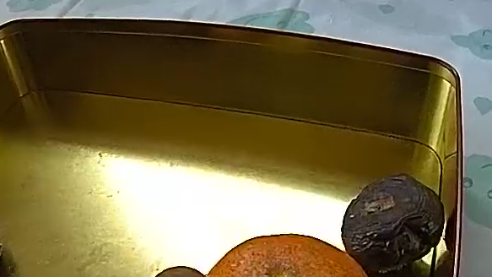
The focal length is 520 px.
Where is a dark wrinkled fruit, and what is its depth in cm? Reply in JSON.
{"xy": [393, 222], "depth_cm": 17.2}
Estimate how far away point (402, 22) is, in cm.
32.2
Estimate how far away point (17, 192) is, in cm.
22.6
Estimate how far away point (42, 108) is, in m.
0.27
